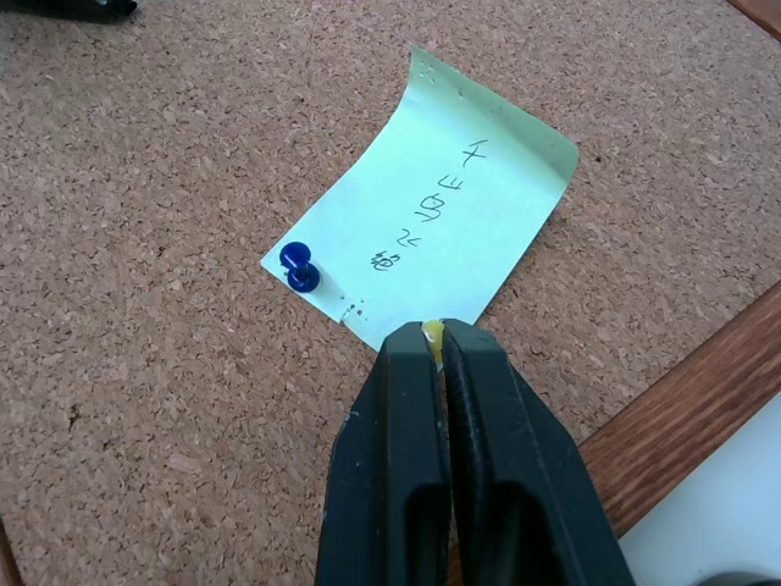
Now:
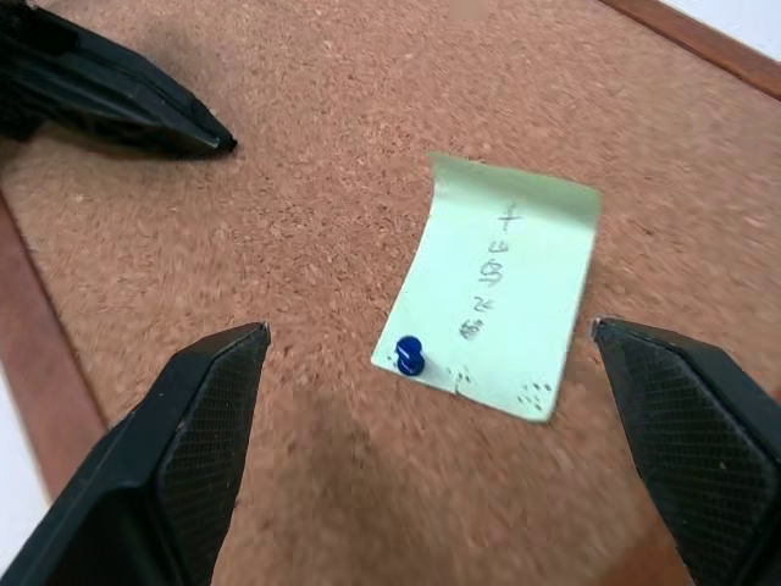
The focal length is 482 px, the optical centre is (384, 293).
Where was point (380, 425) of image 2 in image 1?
[257, 344]
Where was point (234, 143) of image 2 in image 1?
[133, 6]
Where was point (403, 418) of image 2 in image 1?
[285, 338]
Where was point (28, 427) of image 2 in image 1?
out of view
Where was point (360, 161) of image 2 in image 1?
[282, 45]
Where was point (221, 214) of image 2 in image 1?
[106, 88]
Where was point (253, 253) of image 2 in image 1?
[138, 137]
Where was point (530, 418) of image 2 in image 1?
hidden
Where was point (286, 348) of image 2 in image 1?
[161, 248]
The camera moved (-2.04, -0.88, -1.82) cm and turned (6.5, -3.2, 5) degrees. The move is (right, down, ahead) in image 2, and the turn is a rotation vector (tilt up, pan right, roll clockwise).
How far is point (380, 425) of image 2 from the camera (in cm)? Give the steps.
In image 1: (257, 344)
Lens distortion: small
With the camera's turn undone = (257, 344) rotated by (-6.5, 3.2, -5) degrees = (291, 409)
Disparity in x = 291 − 380 = -89 px
Pixels from centre = 291 − 384 = -93 px
Depth = (focal length × move right − pixels from centre × move ahead) / disparity = (482 × (-2.04) − (-93) × (-1.82)) / (-89) = (-983.28 − 169.26) / (-89) = -1152.54 / (-89) = 12.9 cm
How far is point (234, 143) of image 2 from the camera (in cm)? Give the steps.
In image 1: (133, 6)
Lens distortion: small
With the camera's turn undone = (133, 6) rotated by (-6.5, 3.2, -5) degrees = (159, 102)
Disparity in x = 159 − 234 = -75 px
Pixels from centre = 159 − 384 = -225 px
Depth = (focal length × move right − pixels from centre × move ahead) / disparity = (482 × (-2.04) − (-225) × (-1.82)) / (-75) = (-983.28 − 409.5) / (-75) = -1392.78 / (-75) = 18.6 cm
